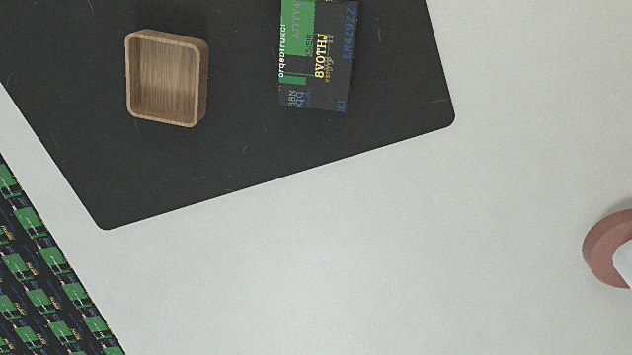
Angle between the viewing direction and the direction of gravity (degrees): 27
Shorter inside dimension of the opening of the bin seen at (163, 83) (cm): 6.4
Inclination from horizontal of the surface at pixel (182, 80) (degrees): 0
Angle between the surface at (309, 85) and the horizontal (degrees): 0
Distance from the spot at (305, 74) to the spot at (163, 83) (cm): 15.5
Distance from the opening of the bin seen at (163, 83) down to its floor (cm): 2.3
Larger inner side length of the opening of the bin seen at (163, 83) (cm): 7.5
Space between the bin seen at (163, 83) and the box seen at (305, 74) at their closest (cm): 7.6
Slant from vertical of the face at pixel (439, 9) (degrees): 90
